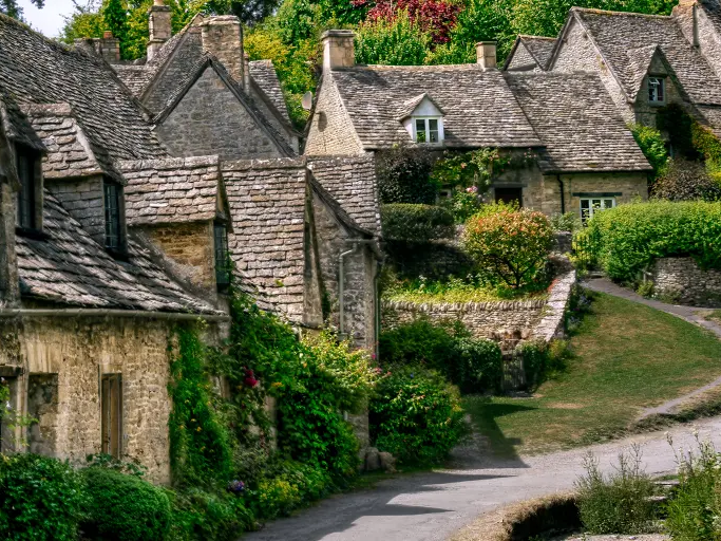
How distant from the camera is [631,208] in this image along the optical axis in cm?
4468

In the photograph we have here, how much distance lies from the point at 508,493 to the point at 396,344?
14.3m

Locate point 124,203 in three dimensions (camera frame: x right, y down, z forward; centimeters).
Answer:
(-323, -92, 1908)

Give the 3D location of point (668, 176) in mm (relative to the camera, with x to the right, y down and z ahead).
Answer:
(11470, -3480, 52816)

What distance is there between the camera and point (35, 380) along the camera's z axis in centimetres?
1442

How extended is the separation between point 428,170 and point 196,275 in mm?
30877

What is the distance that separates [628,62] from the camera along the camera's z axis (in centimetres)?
5761

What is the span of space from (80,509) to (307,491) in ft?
25.9

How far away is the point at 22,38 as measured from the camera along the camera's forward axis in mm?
22662

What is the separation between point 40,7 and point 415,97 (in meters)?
21.6

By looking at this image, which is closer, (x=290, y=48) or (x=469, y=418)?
(x=469, y=418)

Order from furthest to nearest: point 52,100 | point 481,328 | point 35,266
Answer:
point 481,328, point 52,100, point 35,266

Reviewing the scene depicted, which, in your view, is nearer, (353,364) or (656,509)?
(656,509)

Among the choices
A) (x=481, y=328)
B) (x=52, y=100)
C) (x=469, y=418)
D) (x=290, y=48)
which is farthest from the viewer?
(x=290, y=48)

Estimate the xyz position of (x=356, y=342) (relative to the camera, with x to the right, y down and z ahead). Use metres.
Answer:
(-0.09, 1.53, 29.74)

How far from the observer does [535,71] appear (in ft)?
194

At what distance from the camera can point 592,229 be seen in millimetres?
46491

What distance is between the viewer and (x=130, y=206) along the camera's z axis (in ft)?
67.9

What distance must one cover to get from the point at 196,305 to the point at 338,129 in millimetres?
35086

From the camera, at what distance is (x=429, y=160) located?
166 ft

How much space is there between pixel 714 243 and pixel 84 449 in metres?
31.5

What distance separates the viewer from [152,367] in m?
17.1

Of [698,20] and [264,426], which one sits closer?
[264,426]
